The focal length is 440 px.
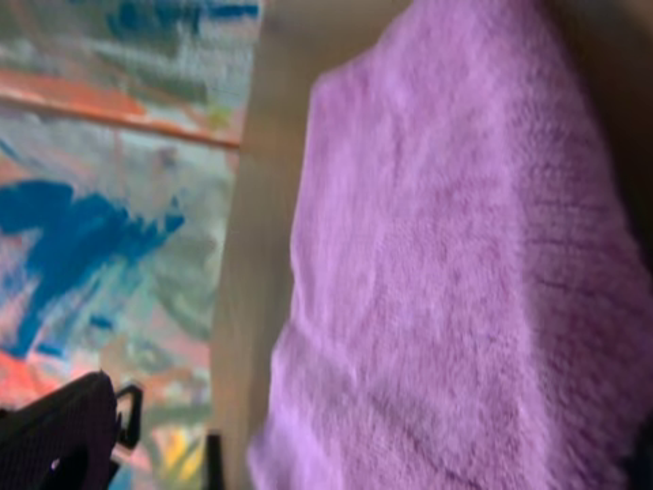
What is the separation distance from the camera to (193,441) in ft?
4.703

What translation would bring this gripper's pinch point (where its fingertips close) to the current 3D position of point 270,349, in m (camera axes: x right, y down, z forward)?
(-0.050, 0.060, 0.307)

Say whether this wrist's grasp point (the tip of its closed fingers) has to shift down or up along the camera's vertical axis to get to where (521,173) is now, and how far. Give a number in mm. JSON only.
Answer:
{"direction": "up", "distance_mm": 52}

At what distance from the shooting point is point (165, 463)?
4.722 ft

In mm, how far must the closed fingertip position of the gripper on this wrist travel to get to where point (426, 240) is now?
77

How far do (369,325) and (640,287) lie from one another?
0.113m

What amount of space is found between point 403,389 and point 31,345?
53.23 inches

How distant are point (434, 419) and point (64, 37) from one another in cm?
116.3

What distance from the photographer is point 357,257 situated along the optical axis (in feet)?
0.690

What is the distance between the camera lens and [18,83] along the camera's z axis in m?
0.981

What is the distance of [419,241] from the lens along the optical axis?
0.157 meters

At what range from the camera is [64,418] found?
7.9cm

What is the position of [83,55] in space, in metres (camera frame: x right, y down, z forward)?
(-0.556, -0.434, 0.993)

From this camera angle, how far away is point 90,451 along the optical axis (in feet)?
0.286

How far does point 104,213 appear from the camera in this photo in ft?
3.688

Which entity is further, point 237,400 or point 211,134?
point 211,134

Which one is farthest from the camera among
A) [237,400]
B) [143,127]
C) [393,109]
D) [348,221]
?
[143,127]

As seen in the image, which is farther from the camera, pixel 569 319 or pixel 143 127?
pixel 143 127

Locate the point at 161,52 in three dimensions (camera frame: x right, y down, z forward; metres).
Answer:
(-0.390, -0.454, 1.029)

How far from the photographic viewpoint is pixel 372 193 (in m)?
0.202

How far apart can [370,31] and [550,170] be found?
0.191 metres

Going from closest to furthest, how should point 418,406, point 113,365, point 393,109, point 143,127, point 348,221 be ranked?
1. point 418,406
2. point 393,109
3. point 348,221
4. point 143,127
5. point 113,365

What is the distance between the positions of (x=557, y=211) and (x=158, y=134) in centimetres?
112.9

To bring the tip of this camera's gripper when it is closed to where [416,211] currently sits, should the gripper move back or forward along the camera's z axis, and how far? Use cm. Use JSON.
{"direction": "forward", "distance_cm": 6.6}

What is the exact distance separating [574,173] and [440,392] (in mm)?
74

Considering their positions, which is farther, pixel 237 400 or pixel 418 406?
pixel 237 400

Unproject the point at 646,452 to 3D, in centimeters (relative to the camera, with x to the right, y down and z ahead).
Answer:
(4.7, 3.1, 6.5)
